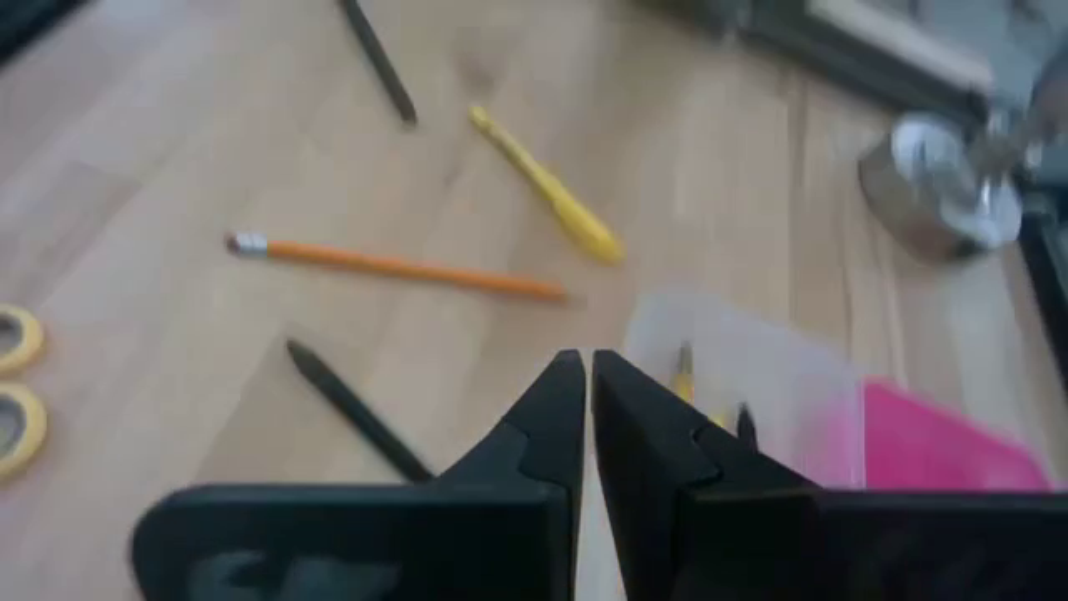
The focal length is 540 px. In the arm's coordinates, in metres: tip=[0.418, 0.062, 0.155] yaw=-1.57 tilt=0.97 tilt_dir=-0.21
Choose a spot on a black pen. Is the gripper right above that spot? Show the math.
Black pen: pixel (359, 411)
Spot straight below the gripper: (451, 531)
Error right in the picture ≈ -0.047 m
Error up in the picture ≈ 0.046 m
Picture right, in the arm's axes = (cos(yaw), sin(yaw)) = (cos(-1.57), sin(-1.57)) = (0.001, -1.000)
Picture up, in the arm's axes = (-sin(yaw), cos(yaw)) = (1.000, 0.001)
Move = error right * picture right + error up * picture up = -0.047 * (0.001, -1.000) + 0.046 * (1.000, 0.001) = (0.046, 0.047) m
Goal = tip + move = (0.418, 0.062) + (0.046, 0.047) = (0.464, 0.109) m
Distance to move = sqrt(0.046^2 + 0.047^2) = 0.066 m
Lined up (within 0.02 m)? 0.066 >= 0.02, so no
